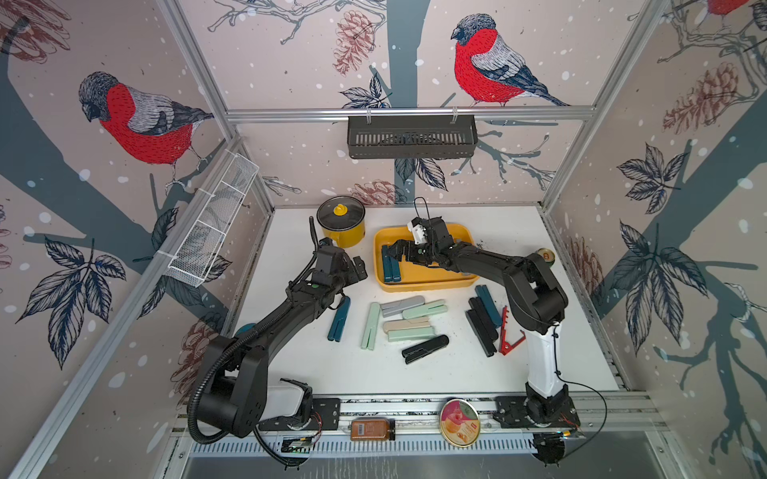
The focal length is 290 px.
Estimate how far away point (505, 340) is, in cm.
85.6
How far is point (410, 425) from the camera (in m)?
0.73
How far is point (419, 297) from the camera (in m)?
0.96
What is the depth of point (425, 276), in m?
1.01
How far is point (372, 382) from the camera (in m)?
0.81
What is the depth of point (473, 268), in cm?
68.4
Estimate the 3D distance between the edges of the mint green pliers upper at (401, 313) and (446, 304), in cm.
14.8
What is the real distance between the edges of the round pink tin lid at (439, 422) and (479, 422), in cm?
9.8
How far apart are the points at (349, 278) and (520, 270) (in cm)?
43.7
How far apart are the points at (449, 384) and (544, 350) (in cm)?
33.1
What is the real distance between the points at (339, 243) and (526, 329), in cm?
62.7
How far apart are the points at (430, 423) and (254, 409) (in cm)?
48.0
